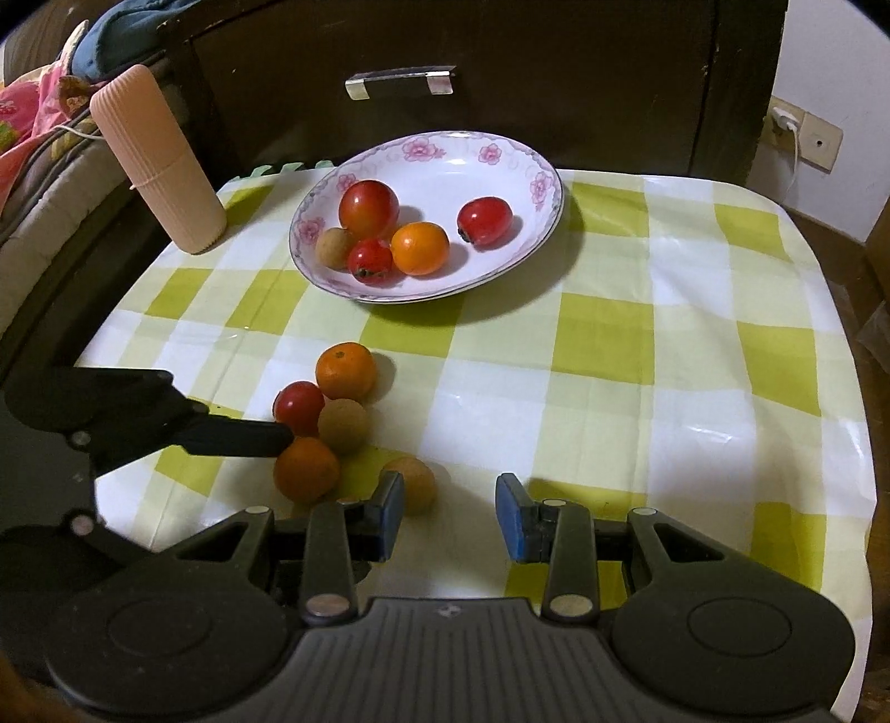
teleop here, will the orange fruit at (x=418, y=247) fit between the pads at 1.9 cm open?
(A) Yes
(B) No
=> (B) No
